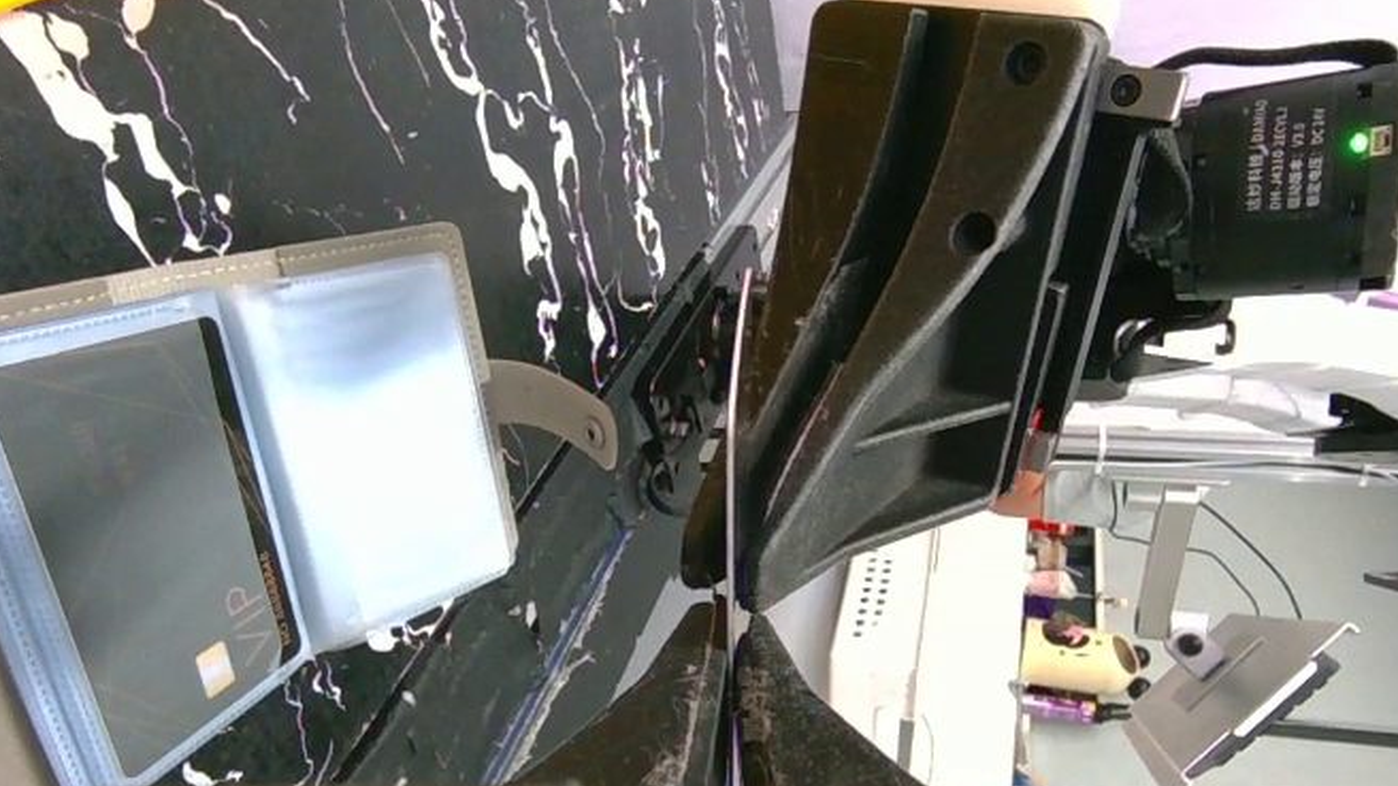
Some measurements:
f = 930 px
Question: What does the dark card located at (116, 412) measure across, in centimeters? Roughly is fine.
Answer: 5 centimeters.

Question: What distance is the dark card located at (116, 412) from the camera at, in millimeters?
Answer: 179 millimeters.

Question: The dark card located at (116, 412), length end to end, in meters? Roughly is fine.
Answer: 0.08 meters.

